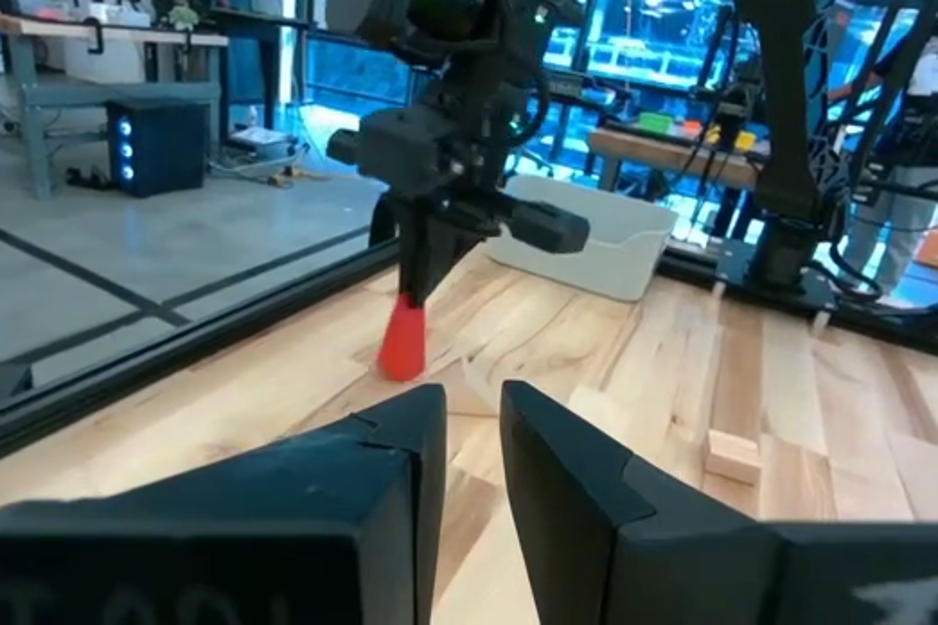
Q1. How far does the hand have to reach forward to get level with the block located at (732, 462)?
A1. 8.5 in

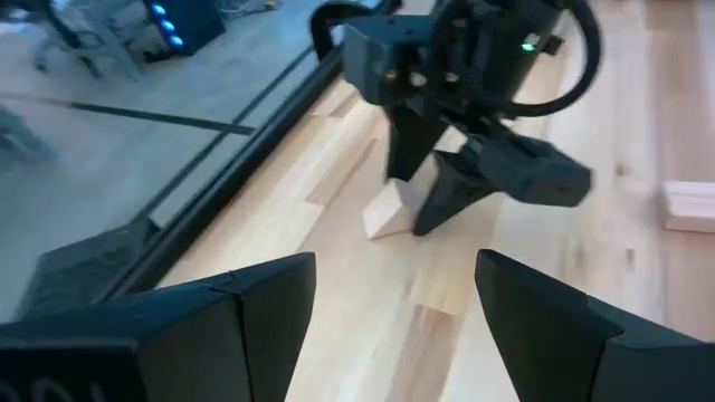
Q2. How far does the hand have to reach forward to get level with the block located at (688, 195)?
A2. 4.6 in

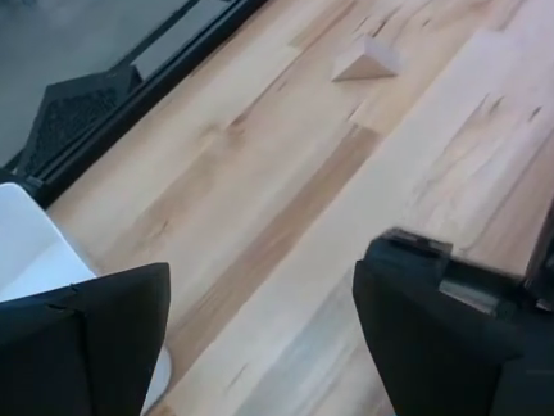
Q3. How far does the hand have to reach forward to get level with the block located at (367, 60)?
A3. 11.7 in

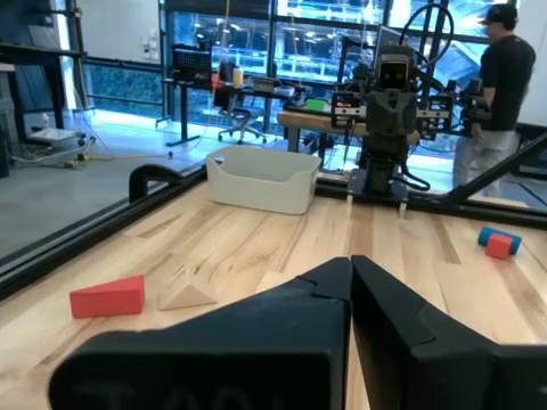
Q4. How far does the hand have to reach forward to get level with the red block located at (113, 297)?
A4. 7.9 in

